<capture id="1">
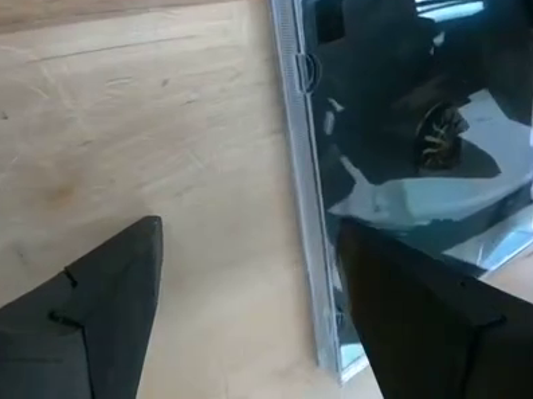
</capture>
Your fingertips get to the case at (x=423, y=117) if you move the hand 6 centimetres right, 2 centimetres up and 5 centimetres forward.
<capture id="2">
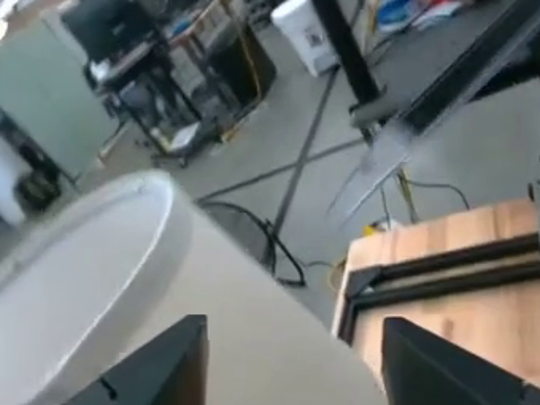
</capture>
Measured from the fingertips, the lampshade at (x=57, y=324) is 29 centimetres away.
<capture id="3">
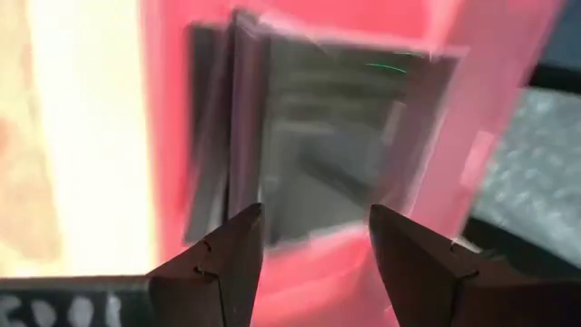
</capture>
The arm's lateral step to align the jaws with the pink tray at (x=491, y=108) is 10 centimetres right.
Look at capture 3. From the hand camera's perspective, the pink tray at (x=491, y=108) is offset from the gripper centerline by 3 centimetres up.
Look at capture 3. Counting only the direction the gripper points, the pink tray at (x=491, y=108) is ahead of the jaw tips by 7 centimetres.
